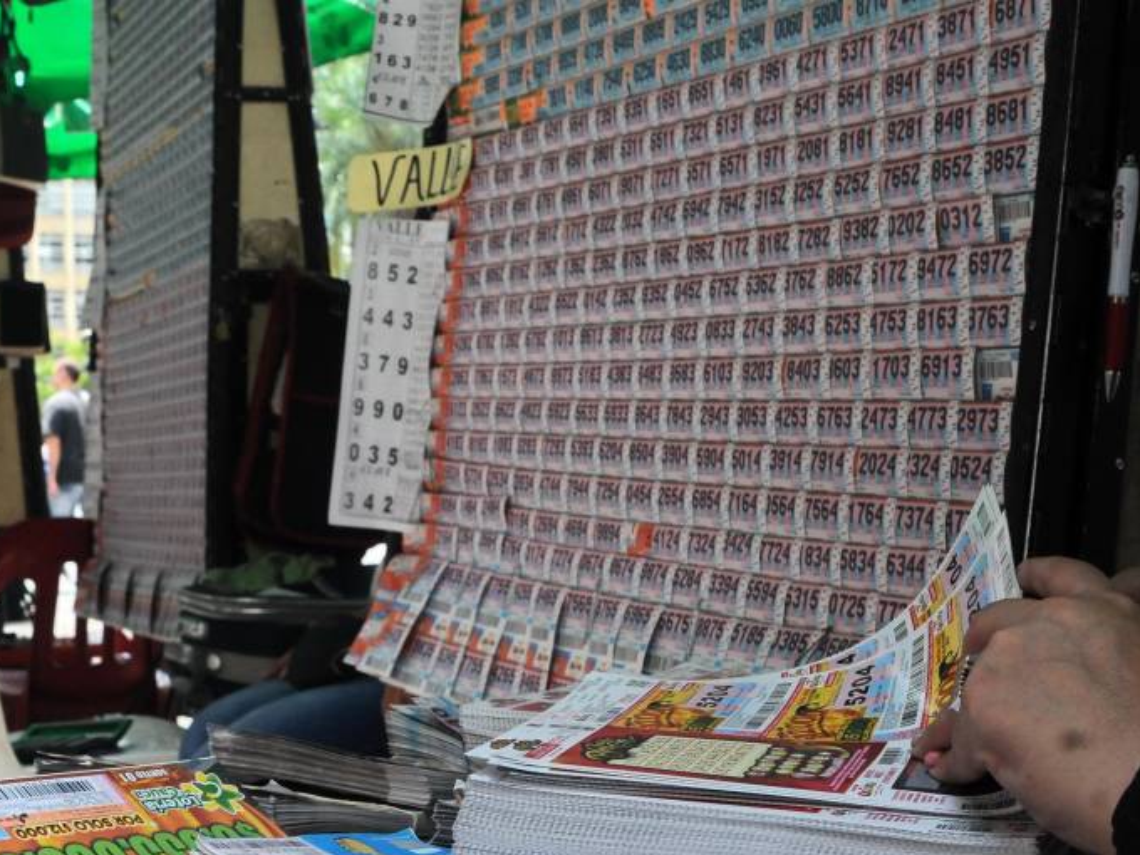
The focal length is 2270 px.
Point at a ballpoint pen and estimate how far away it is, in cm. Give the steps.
Pixel: (1120, 279)
Opposite edges: (1110, 401), (1129, 158)
Apparent size = sqrt((1129 - 1110)^2 + (401 - 158)^2) = 244 px
Real size ≈ 13.8 cm
Depth = focal length * real size / apparent size = 2270 * 13.8 / 244 = 128.4 cm
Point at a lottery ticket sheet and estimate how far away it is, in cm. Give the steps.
Pixel: (793, 708)
Opposite edges: (476, 758), (1020, 592)
Apparent size = sqrt((1020 - 476)^2 + (758 - 592)^2) = 569 px
Real size ≈ 30.0 cm
Depth = focal length * real size / apparent size = 2270 * 30.0 / 569 = 119.7 cm
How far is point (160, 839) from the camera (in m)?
1.229
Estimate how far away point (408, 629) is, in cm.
172.2
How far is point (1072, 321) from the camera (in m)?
1.304
